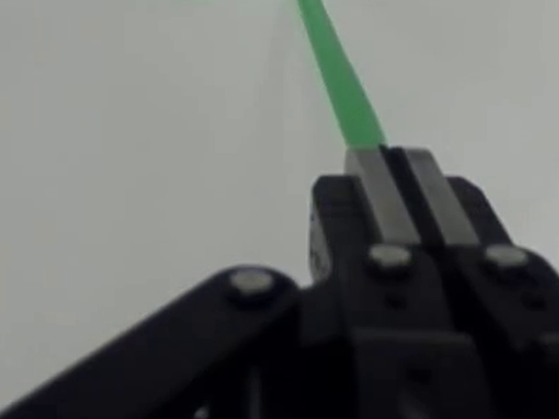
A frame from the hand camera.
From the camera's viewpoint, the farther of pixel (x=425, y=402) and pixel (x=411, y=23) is pixel (x=411, y=23).
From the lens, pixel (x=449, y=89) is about 397 millimeters away.
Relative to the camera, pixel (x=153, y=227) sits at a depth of 368 millimeters.
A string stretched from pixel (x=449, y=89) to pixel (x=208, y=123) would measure 101 millimeters.
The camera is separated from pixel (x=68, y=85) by 353 millimeters.
